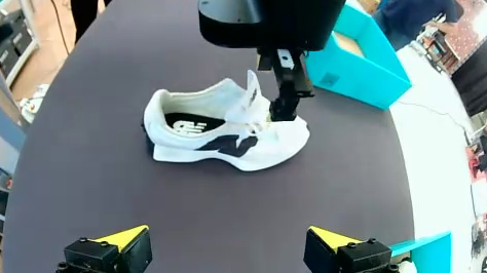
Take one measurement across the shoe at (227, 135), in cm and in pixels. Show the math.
Actual size ≈ 14.4 cm
Endpoints: (216, 83), (234, 167)
Size in the image = √((234 - 216)² + (167 - 83)²) = 86 px
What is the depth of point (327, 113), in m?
0.484
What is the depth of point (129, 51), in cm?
44.8
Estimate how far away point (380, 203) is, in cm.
41.5
